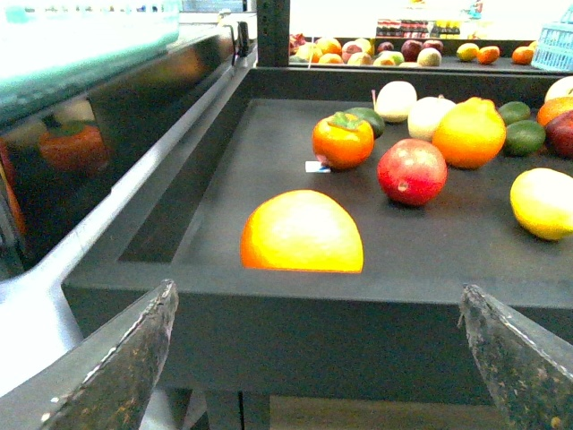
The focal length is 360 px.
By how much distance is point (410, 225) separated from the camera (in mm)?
393

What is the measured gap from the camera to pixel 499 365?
8.4 centimetres

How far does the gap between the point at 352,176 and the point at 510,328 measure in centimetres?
43.1

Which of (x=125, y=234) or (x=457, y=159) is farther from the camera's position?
(x=457, y=159)

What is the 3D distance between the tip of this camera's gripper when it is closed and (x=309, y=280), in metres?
0.107

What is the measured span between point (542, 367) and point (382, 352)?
5.78 inches

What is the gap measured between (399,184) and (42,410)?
396 mm

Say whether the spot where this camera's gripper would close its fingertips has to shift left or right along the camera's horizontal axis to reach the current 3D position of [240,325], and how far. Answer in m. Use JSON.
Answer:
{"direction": "left", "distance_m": 0.035}

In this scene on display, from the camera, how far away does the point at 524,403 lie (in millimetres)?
77

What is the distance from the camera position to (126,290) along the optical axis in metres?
0.196

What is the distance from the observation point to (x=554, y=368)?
0.069 m

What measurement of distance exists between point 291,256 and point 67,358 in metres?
0.177

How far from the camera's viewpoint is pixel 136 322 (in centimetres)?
7.8

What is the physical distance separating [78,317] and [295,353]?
12.9cm

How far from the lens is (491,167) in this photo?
0.529 meters

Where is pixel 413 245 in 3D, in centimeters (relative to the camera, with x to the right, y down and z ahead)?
(12.9, 2.8, 36.1)

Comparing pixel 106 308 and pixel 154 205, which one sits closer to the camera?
pixel 106 308

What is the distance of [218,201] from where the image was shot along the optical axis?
0.434 metres

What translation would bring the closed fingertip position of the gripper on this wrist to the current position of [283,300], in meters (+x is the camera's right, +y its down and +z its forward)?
(-0.010, 0.024, 0.097)

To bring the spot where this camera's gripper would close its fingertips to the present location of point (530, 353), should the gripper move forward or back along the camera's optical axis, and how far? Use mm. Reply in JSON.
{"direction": "back", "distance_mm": 27}

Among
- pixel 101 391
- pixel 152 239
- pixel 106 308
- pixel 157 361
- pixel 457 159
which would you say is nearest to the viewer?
pixel 101 391

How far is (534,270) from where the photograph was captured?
330mm

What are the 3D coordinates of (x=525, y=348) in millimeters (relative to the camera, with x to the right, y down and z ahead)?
(51, 28, 76)

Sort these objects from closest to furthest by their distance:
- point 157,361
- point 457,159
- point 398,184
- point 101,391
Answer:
point 101,391 → point 157,361 → point 398,184 → point 457,159

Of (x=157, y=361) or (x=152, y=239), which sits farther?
(x=152, y=239)

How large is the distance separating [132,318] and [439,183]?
39.4 cm

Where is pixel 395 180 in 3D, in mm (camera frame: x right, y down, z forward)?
(126, -44, 410)
